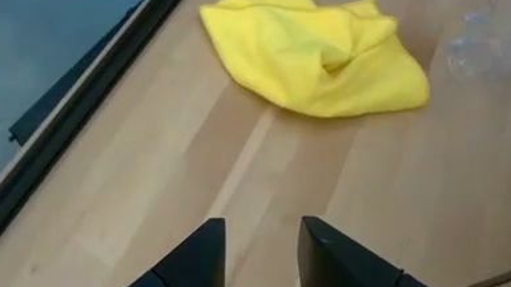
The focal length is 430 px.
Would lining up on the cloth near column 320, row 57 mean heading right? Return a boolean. true
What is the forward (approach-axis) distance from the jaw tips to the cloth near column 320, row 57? about 31.3 cm
